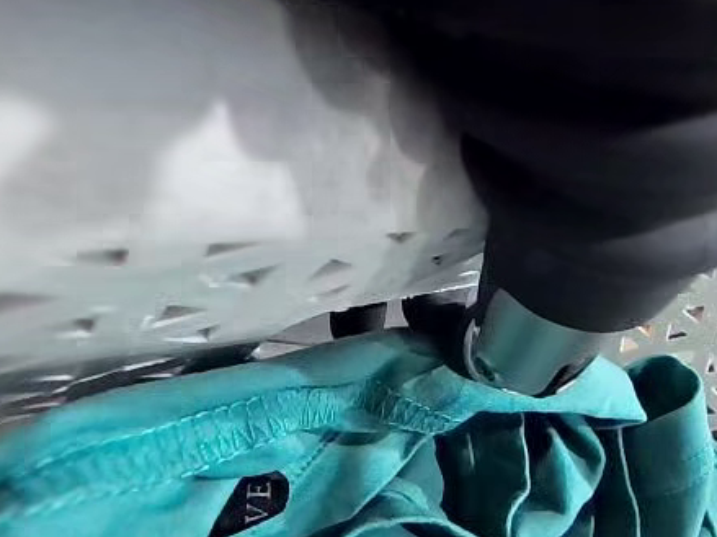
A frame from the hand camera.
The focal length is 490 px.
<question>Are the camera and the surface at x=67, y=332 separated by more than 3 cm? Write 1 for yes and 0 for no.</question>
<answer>1</answer>
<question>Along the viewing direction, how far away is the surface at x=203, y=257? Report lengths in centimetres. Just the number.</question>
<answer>6.6</answer>
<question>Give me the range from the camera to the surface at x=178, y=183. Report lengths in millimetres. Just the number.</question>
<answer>58</answer>
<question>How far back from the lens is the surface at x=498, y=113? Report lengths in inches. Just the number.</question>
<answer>2.4</answer>
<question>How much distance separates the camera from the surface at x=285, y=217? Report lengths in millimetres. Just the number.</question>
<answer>66</answer>
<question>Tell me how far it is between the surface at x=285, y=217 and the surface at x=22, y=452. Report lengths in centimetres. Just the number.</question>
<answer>5.2</answer>
